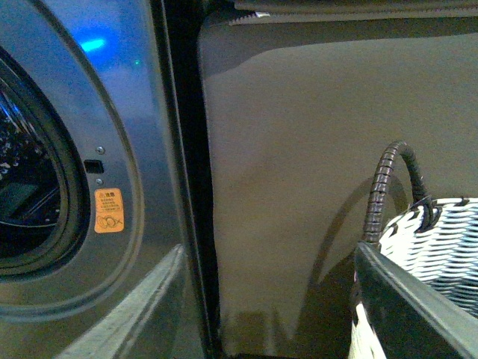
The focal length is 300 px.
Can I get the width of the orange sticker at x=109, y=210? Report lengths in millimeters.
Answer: 32
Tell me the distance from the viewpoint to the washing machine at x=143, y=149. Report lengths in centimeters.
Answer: 28.4
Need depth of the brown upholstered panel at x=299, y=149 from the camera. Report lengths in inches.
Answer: 11.2
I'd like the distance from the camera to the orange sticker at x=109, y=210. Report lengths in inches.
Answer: 12.7
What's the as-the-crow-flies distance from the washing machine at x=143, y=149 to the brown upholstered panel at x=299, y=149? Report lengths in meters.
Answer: 0.149
